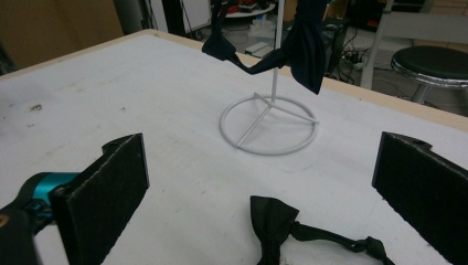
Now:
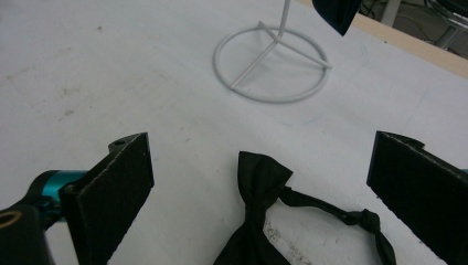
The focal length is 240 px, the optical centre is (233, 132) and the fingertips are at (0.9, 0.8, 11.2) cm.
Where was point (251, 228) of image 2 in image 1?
[268, 262]
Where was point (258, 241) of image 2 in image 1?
out of view
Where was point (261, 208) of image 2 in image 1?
[275, 243]
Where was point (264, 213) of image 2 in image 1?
[278, 249]
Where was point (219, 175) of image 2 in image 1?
[234, 219]
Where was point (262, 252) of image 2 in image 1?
out of view
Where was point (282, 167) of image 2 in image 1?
[289, 207]
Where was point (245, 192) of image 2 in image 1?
[259, 231]
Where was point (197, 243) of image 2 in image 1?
out of view
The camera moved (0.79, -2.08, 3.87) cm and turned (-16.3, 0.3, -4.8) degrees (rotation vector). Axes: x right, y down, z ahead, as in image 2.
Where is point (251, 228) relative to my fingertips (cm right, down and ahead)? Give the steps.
In image 1: (268, 262)
Lens distortion: small
With the camera's turn undone = (268, 262) rotated by (16.3, -0.3, 4.8) degrees = (256, 186)
Disparity in y = 186 - 228 = -42 px
Pixels from centre = 186 - 132 = 54 px
Depth = (focal length · move down - pixels from centre · move ahead) / disparity = (240 · (-2.08) - 54 · 3.87) / (-42) = (-499.2 - 208.98) / (-42) = -708.18 / (-42) = 16.9 cm
Right of the camera = (x - centre x) · depth / focal length = (251 - 233) · 16.9 / 240 = 1.3 cm
Down from the camera = (y - centre y) · depth / focal length = (228 - 132) · 16.9 / 240 = 6.8 cm
From the fingertips = (right, down, depth) - fingertips = (1.3, 6.8, 16.9) - (0.9, 0.8, 11.2) = (0.4, 6.0, 5.7) cm
Would closing now pinch that exact spot? no
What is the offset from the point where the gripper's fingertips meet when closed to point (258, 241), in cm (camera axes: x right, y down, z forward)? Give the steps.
In image 1: out of view, so can't triangulate
Estimated depth ≈ 16.1 cm
Right of the camera = (x - centre x) · depth / focal length = (258 - 233) · 16.1 / 240 = 1.7 cm
Down from the camera = (y - centre y) · depth / focal length = (241 - 132) · 16.1 / 240 = 7.3 cm
From the fingertips = (right, down, depth) - fingertips = (1.7, 7.3, 16.1) - (0.9, 0.8, 11.2) = (0.8, 6.5, 4.9) cm
Would closing now pinch that exact spot? no
